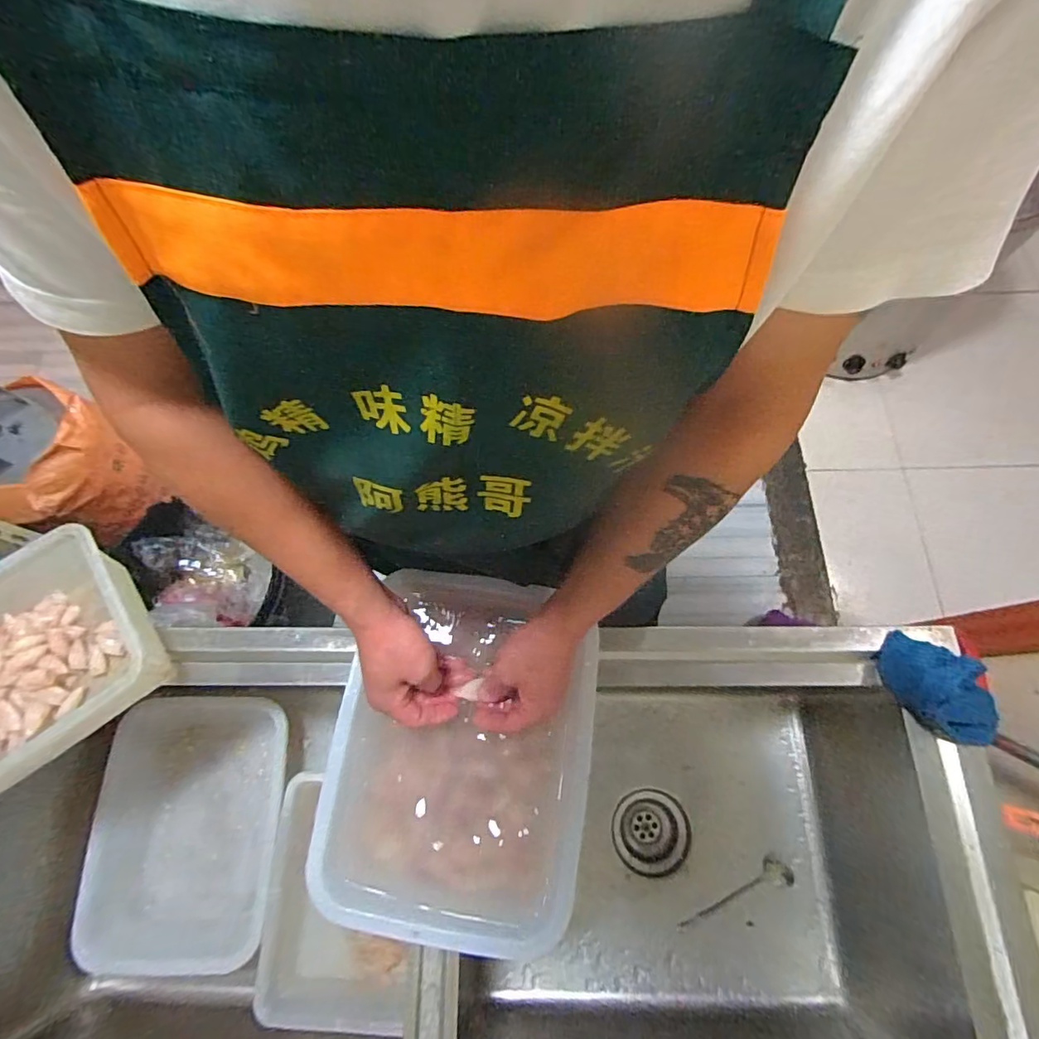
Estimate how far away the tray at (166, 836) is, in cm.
74.3
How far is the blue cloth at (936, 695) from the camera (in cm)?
58.2
